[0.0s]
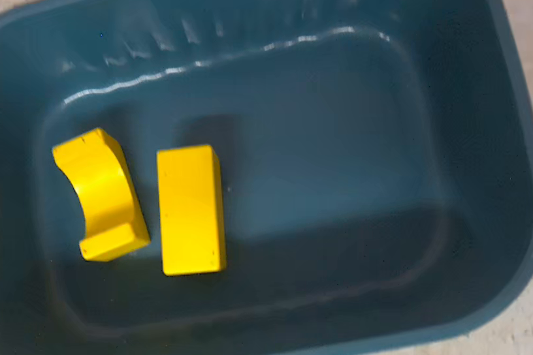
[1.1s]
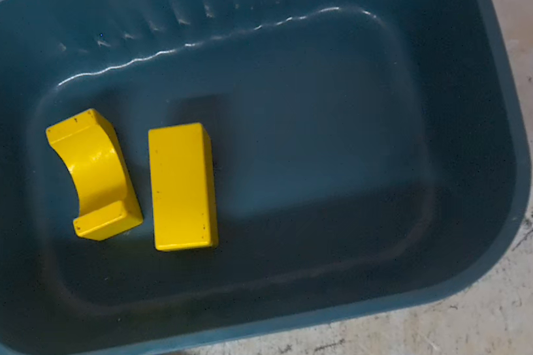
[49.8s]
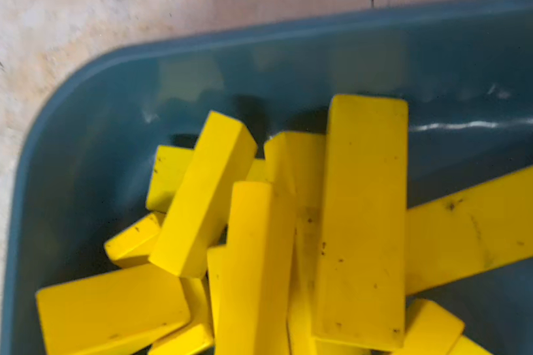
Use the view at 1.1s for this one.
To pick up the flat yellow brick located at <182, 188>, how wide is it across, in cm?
Just about 3.1cm.

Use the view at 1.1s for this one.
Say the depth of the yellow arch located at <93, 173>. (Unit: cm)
23.6cm from the camera.

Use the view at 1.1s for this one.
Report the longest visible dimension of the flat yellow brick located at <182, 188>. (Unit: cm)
close to 5.8cm

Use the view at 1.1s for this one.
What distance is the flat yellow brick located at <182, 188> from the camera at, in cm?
21.9cm.

